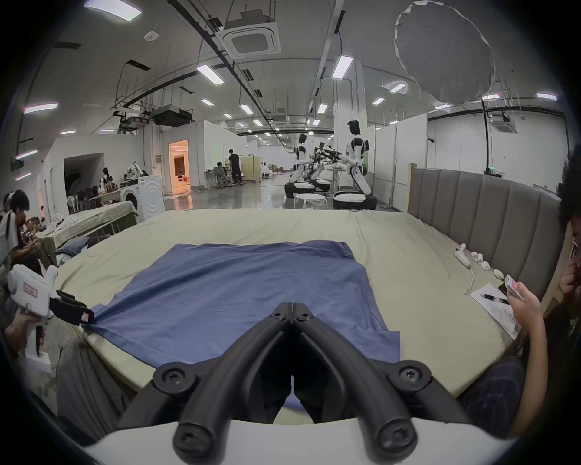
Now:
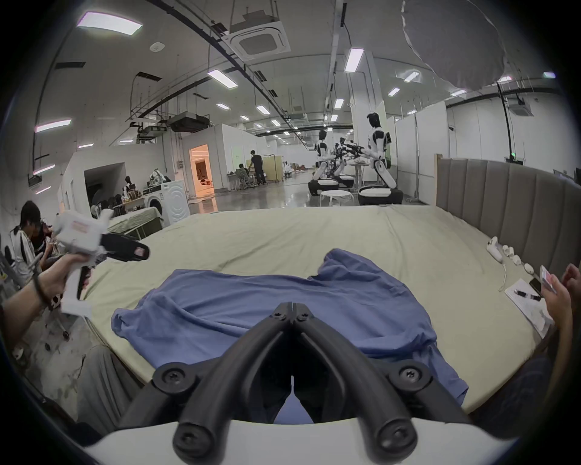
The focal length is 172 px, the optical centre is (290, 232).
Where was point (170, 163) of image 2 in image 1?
[149, 157]
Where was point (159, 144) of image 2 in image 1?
[139, 136]
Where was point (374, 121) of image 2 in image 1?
[354, 128]
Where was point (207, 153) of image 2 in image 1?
[186, 149]
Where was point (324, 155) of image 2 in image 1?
[302, 158]
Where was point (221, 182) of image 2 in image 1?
[198, 179]
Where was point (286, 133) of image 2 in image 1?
[267, 133]
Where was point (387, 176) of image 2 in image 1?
[363, 183]
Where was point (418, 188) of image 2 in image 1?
[393, 195]
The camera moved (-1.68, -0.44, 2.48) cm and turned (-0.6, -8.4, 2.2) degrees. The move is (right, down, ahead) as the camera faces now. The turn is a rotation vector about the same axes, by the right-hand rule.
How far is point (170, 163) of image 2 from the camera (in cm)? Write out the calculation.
Match in image 1: (149, 157)
Lens distortion: too large to triangulate
Depth ~ 610.7 cm
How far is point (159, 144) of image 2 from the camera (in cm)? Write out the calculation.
Match in image 1: (139, 136)
Lens distortion: too large to triangulate
Depth ~ 571.3 cm
